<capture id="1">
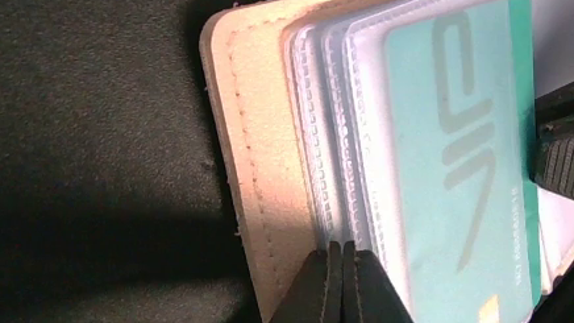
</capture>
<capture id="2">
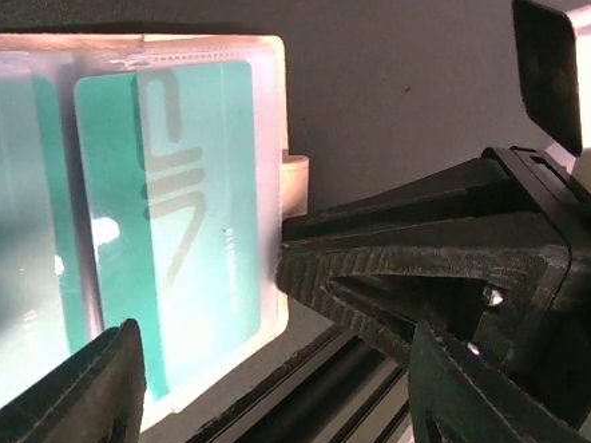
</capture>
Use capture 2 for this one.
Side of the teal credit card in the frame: left.
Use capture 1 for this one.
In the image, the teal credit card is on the right.
